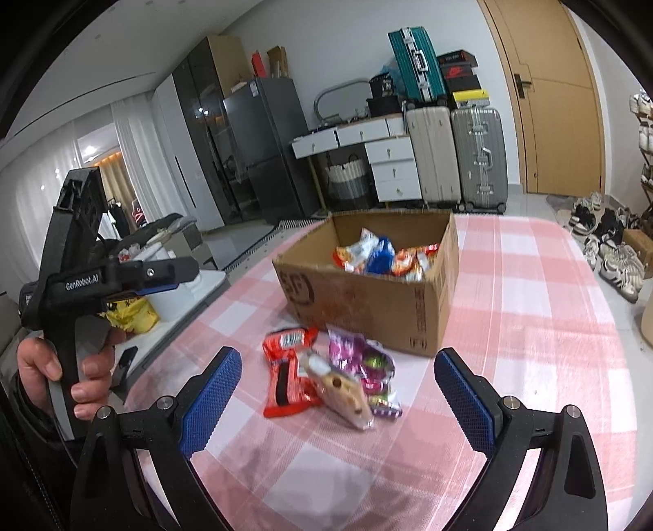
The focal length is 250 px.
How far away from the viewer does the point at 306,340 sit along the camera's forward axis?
333 mm

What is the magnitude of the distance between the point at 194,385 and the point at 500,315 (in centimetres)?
34.9

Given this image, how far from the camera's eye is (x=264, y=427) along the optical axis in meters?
0.254

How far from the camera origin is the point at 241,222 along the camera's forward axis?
11.410 feet

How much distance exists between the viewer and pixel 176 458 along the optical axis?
0.149 feet

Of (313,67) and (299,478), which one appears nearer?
(299,478)

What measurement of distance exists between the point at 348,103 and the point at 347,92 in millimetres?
134

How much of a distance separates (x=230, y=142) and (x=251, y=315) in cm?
306.3

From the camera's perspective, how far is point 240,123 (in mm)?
2259

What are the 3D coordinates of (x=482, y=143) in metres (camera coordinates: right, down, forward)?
(1.078, -1.035, 1.452)

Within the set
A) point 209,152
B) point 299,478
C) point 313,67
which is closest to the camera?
point 299,478

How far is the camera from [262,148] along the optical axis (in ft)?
7.707

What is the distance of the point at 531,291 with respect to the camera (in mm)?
302

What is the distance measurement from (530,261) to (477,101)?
1.861 m

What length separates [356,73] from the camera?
1.902 metres

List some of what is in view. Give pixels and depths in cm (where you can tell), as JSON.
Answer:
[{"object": "box", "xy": [367, 302], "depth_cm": 26.5}, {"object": "clear pale packet", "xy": [347, 396]}, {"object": "cloth", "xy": [543, 327], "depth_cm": 24.6}, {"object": "red packet", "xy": [286, 368], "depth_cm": 29.8}, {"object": "purple sweet bag", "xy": [363, 364], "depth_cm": 24.2}]

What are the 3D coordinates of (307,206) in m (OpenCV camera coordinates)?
(-0.351, -0.817, 2.668)

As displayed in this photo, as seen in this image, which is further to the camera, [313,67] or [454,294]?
[313,67]
